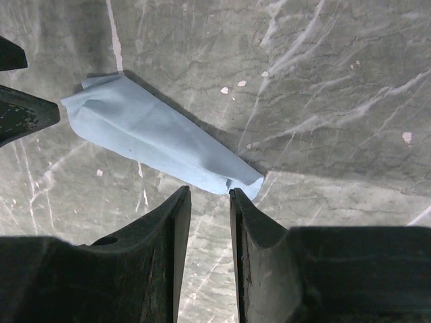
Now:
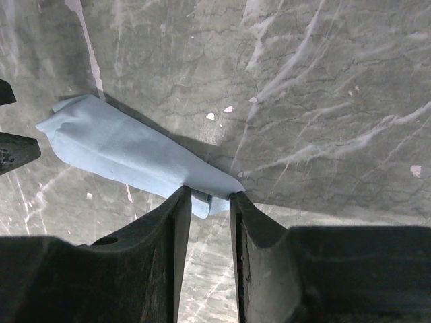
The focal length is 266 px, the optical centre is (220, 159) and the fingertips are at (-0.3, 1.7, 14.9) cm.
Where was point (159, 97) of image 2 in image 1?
[177, 72]
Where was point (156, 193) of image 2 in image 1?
[170, 173]
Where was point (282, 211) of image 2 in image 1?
[286, 180]
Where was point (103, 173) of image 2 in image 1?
[120, 151]
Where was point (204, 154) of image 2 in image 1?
[217, 127]
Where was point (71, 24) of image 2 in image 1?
[96, 3]
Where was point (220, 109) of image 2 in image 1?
[234, 83]
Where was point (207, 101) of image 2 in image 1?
[222, 76]
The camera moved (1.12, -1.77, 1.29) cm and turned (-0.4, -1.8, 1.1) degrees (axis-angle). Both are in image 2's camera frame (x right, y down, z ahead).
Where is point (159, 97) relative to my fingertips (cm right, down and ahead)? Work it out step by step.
In image 1: (177, 72)
Lens distortion: small
Corrected for the turn = (177, 72) rotated by (0.4, 1.8, -1.1) degrees = (184, 71)
Shift in y = 71 - 97 = -26 px
Pixels from centre = 71 - 159 = -88 px
Depth = (focal length * move down - pixels from centre * move ahead) / shift = (266 * (-1.77) - (-88) * 1.29) / (-26) = (-470.82 - (-113.52)) / (-26) = -357.3 / (-26) = 13.7 cm
Right of the camera = (x - centre x) * depth / focal length = (159 - 220) * 13.7 / 266 = -3.1 cm
Down from the camera = (y - centre y) * depth / focal length = (97 - 159) * 13.7 / 266 = -3.2 cm
From the fingertips = (right, down, depth) - fingertips = (-3.1, -3.2, 13.7) - (-0.3, 1.7, 14.9) = (-2.8, -4.9, -1.2) cm
If I closed now, would that point be between the fingertips? no
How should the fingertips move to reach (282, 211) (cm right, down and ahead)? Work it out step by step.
In image 1: (286, 180)
Lens distortion: small
Corrected for the turn = (286, 180) rotated by (0.4, 1.8, -1.1) degrees = (295, 177)
Shift in y = 177 - 211 = -34 px
Pixels from centre = 177 - 159 = 18 px
Depth = (focal length * move down - pixels from centre * move ahead) / shift = (266 * (-1.77) - 18 * 1.29) / (-34) = (-470.82 - 23.22) / (-34) = -494.04 / (-34) = 14.5 cm
Right of the camera = (x - centre x) * depth / focal length = (282 - 220) * 14.5 / 266 = 3.4 cm
Down from the camera = (y - centre y) * depth / focal length = (211 - 159) * 14.5 / 266 = 2.8 cm
From the fingertips = (right, down, depth) - fingertips = (3.4, 2.8, 14.5) - (-0.3, 1.7, 14.9) = (3.7, 1.1, -0.4) cm
If I closed now, would that point be between the fingertips? maybe
